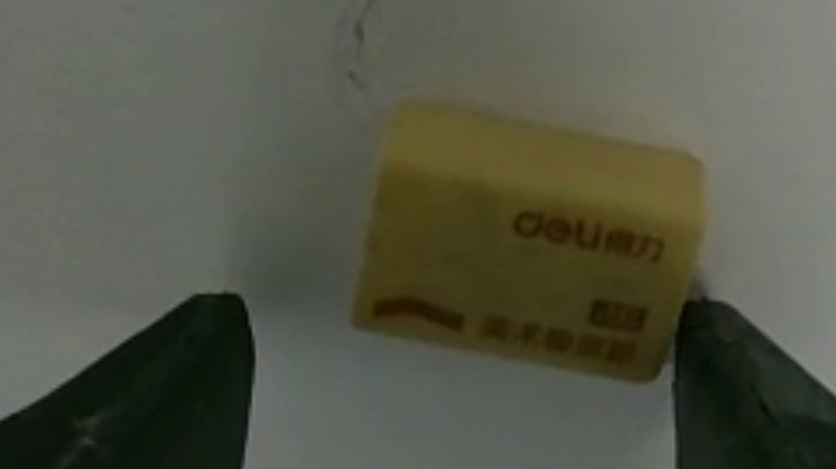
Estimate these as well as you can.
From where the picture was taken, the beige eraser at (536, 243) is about 13.3 centimetres away.
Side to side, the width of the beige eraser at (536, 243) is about 3.1 centimetres.
